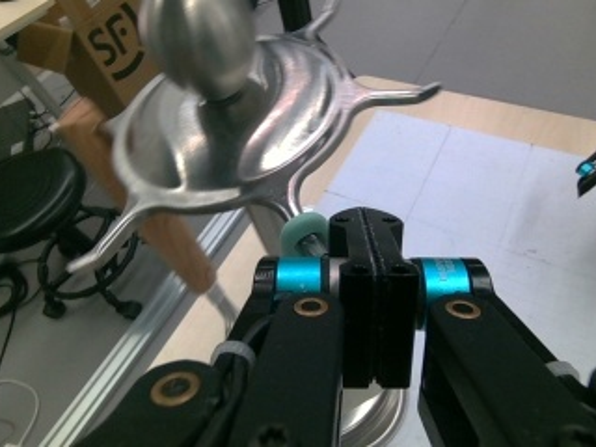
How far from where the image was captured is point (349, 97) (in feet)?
0.42

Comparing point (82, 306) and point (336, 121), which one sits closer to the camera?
point (336, 121)

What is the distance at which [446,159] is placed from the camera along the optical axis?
1.973 feet

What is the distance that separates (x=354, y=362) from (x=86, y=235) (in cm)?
136.5

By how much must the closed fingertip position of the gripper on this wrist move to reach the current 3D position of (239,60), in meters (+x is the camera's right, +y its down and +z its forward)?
(-0.034, -0.055, 0.006)

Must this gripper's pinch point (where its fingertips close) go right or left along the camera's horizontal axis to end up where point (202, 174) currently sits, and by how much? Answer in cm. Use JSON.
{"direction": "left", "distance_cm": 4.5}

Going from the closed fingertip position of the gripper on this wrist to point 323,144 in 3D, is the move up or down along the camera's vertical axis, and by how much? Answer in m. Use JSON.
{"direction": "up", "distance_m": 0.031}

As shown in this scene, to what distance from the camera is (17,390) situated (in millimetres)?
1221

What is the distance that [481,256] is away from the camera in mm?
503

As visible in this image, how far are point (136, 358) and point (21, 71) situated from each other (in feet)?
3.88

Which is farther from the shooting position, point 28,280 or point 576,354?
point 28,280

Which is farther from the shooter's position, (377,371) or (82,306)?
(82,306)

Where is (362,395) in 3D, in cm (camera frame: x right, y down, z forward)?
(7.0, 18.6, 43.2)

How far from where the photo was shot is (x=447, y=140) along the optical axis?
2.044 feet

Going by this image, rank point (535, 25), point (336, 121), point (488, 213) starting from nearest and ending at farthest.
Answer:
1. point (336, 121)
2. point (488, 213)
3. point (535, 25)

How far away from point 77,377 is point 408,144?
115.0cm

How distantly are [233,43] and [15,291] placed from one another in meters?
1.62

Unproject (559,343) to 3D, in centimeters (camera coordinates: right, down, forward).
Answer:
(29.0, 13.3, 42.8)

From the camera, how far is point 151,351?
1215 millimetres

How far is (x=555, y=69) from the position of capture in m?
1.53

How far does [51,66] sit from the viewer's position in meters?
1.39

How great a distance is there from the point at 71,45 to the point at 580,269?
1.58 m

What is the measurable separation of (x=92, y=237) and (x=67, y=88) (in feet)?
3.73

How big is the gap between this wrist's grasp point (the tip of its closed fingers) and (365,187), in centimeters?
50.0

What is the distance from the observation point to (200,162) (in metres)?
0.13

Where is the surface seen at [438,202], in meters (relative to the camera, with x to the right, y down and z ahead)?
(0.200, -0.030, 0.562)

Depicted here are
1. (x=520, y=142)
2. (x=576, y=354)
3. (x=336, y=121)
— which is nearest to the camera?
(x=336, y=121)
